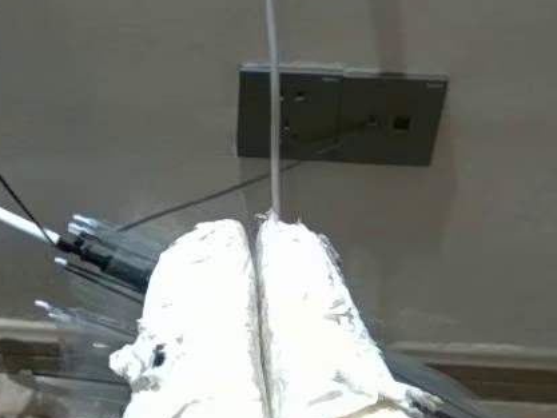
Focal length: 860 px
The range from the camera to the spot at pixel x=209, y=96 is 76 centimeters.
The camera is separated from the spot at pixel x=404, y=92 by 75 centimeters.
The spot at pixel x=546, y=258 and the spot at pixel x=64, y=160 are 47 centimeters apart.
From the spot at pixel x=404, y=92 to the spot at pixel x=110, y=102 it is 25 centimeters.
The segment joining the spot at pixel x=482, y=140 and the spot at pixel x=504, y=335 has a length of 25 centimeters.
Comparing how far the spot at pixel x=504, y=335 and the spot at pixel x=64, y=160 are from the camera, the nearer is the spot at pixel x=64, y=160.
